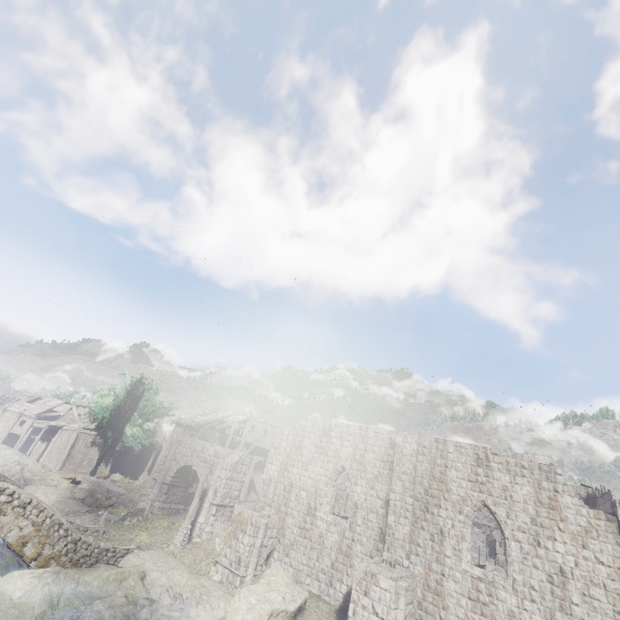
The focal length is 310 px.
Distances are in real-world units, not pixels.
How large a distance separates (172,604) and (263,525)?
5.68m

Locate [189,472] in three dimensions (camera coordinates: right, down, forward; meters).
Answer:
(-10.73, 14.44, 27.58)

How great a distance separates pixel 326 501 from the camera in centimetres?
2039

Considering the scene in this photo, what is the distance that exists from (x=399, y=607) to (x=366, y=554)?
3826 millimetres

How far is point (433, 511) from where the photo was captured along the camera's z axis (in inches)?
675

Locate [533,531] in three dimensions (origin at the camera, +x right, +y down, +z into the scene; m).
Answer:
(10.66, 10.57, 14.80)

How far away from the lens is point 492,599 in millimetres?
14328

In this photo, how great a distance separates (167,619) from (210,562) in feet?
17.0

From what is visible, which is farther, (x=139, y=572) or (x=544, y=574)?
(x=139, y=572)

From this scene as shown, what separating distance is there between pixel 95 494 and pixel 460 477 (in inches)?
1277

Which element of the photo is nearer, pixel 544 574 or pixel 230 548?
pixel 544 574

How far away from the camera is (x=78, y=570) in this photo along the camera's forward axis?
1633cm

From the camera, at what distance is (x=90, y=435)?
43531mm

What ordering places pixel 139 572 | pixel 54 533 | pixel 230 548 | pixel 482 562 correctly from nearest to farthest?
pixel 54 533 < pixel 139 572 < pixel 230 548 < pixel 482 562

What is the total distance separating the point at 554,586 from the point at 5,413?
6811 centimetres

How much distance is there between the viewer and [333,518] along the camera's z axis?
19.6m

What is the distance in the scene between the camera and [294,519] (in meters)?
20.7

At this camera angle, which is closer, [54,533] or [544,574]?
[544,574]

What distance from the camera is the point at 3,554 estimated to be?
16.5m

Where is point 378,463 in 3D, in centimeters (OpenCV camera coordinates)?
(438, 985, 1989)

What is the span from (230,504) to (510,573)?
61.8ft

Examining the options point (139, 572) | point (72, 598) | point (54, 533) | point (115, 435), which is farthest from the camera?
point (115, 435)

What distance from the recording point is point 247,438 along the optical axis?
3862cm
